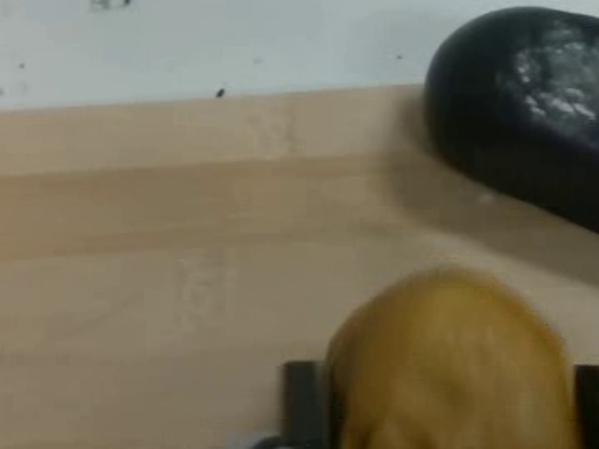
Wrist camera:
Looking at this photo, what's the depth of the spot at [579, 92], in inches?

~9.0 in

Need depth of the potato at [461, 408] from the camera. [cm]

~15.5 cm

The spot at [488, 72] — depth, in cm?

~23.1 cm

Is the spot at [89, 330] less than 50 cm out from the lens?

yes

